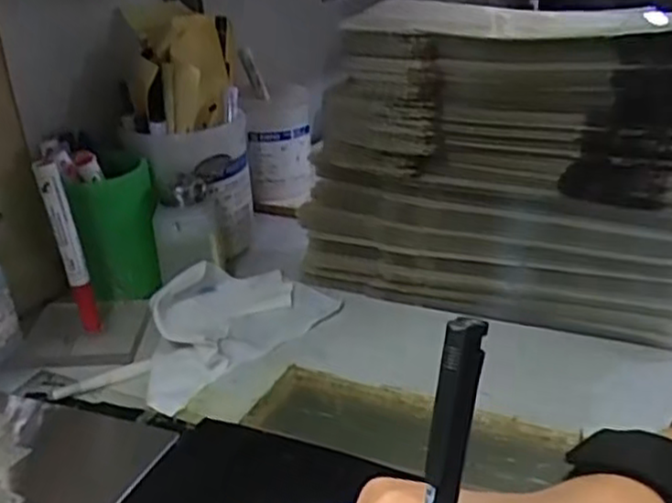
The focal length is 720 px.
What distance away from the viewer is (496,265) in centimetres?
56.6

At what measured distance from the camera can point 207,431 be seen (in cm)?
47.6

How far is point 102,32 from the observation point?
0.653 metres

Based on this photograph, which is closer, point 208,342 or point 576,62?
point 576,62

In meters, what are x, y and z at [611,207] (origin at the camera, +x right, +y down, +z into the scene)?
(0.194, -0.031, 0.506)

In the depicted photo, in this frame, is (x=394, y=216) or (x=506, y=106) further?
(x=394, y=216)

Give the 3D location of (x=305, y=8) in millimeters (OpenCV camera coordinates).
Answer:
(-44, -350, 1034)

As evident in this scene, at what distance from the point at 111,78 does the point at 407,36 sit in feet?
0.962

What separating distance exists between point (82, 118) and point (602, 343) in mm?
472

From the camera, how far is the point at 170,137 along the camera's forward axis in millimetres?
630

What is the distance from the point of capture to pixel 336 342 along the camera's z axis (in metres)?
0.571

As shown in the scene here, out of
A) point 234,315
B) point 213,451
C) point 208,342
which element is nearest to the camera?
point 213,451

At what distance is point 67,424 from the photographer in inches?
22.51

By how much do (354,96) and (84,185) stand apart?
231 mm

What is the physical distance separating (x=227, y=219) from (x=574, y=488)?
49.0cm

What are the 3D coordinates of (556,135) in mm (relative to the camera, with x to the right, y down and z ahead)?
(153, -81, 500)

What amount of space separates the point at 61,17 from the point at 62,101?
71 mm

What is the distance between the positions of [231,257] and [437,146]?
24.0 cm

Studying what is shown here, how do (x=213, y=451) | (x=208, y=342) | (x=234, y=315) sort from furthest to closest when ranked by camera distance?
(x=234, y=315) → (x=208, y=342) → (x=213, y=451)

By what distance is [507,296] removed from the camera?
1.868 ft

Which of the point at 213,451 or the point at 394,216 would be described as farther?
the point at 394,216

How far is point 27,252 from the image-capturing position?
2.055 feet

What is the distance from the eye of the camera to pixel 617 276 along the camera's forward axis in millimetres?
530
